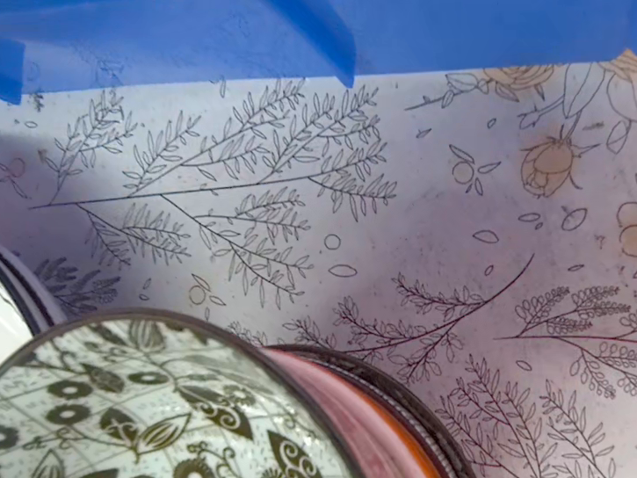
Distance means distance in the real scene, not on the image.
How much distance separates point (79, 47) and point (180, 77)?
0.036 m

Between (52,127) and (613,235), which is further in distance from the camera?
(52,127)

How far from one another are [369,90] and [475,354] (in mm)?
101

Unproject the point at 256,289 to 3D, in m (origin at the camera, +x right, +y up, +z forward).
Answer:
(-0.022, -0.020, 0.243)

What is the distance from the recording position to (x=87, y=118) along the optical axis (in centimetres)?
28.7

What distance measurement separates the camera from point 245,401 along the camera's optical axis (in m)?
0.142

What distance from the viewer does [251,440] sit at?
148 mm

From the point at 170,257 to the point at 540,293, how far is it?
0.152 m

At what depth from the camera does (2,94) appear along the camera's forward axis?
275 mm

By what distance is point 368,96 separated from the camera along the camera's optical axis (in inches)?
9.15

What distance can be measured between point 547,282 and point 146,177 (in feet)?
0.560

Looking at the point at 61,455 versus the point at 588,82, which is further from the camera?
the point at 588,82

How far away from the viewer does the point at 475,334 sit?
20.4 cm

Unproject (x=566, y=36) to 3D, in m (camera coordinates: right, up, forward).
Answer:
(0.075, 0.057, 0.177)

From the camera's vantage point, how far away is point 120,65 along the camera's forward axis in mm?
248

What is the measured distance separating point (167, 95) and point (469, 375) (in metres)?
0.165

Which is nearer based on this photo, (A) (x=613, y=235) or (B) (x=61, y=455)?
(B) (x=61, y=455)

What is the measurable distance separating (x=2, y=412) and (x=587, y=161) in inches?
7.05

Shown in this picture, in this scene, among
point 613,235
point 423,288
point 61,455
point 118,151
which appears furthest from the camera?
point 118,151

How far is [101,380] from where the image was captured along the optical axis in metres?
0.136

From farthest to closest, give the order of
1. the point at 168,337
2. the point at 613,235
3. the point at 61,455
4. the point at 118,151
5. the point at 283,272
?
the point at 118,151, the point at 283,272, the point at 613,235, the point at 61,455, the point at 168,337

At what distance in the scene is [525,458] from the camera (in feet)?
0.626

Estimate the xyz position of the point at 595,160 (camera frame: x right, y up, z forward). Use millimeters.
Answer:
(95, 25, 194)
